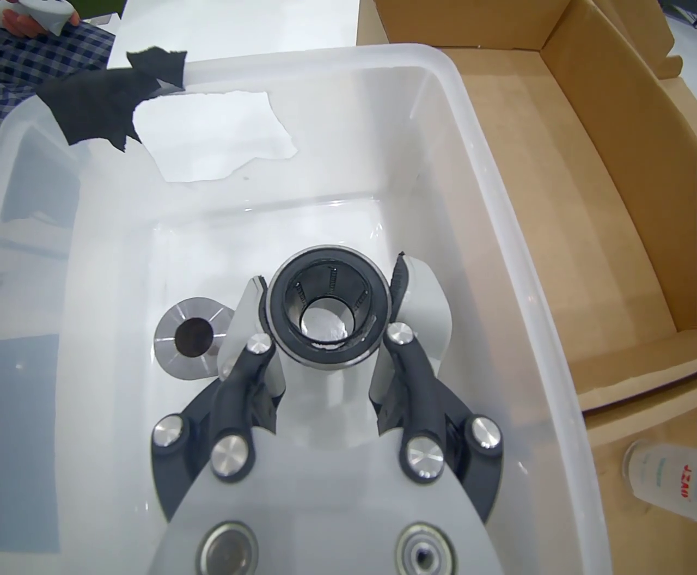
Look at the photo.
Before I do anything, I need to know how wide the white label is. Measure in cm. 7.0 cm
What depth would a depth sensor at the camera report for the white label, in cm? 13.2 cm
